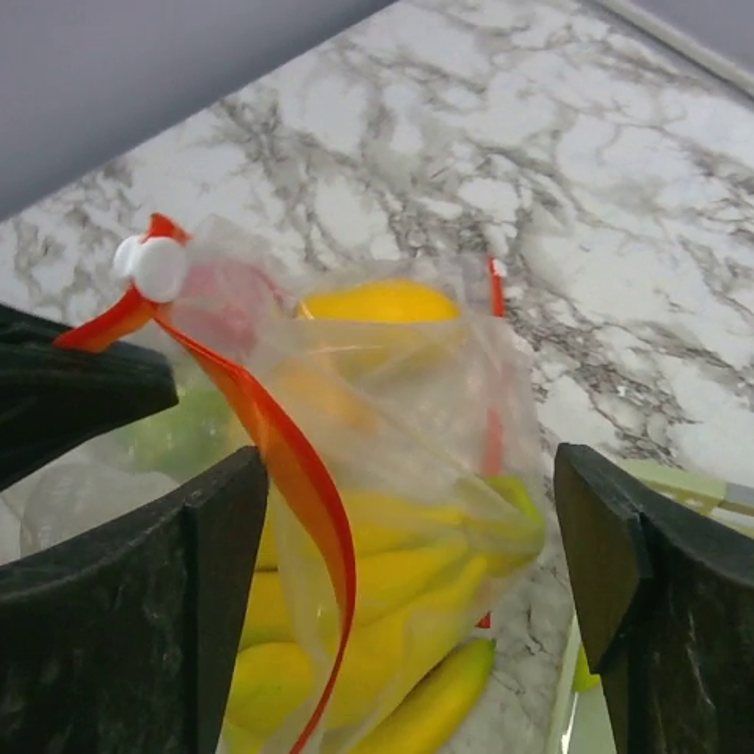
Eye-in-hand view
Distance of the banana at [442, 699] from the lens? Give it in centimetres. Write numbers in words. Thirty-three centimetres
